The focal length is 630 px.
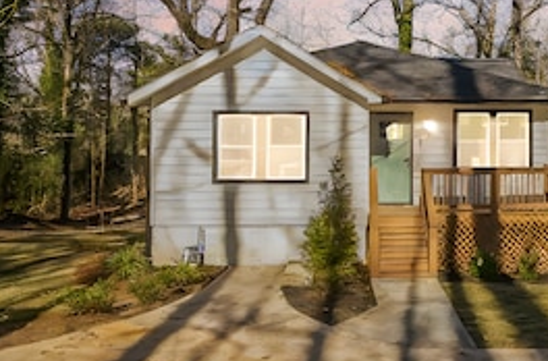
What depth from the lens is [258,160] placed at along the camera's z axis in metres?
12.7

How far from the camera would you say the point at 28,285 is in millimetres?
11955

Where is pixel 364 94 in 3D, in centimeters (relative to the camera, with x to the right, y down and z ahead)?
(180, -169, 1210)

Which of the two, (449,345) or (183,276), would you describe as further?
(183,276)

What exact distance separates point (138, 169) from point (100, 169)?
79.2 inches

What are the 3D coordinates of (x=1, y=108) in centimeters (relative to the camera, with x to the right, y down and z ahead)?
(-995, -287, 2636)

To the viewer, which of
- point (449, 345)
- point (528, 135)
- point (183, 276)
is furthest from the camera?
point (528, 135)

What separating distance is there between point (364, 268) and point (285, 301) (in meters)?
2.67

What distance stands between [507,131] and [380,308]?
24.1 feet

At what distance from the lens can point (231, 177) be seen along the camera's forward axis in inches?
501

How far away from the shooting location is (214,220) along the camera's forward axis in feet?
41.9

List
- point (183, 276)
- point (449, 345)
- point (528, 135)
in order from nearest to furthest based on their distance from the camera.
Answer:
point (449, 345) < point (183, 276) < point (528, 135)

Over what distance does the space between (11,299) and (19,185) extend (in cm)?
1589

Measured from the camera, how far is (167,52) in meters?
36.9

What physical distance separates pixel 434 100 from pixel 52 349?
31.2ft

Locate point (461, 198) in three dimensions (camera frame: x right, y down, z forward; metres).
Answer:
(3.83, 0.37, 12.31)

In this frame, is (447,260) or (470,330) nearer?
(470,330)

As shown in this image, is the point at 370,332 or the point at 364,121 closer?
the point at 370,332

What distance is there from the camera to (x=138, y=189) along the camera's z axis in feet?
110

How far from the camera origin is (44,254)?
51.3 feet

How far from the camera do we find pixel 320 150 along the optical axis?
41.0ft

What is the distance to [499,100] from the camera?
1410cm

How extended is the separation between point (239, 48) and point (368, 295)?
17.5 feet
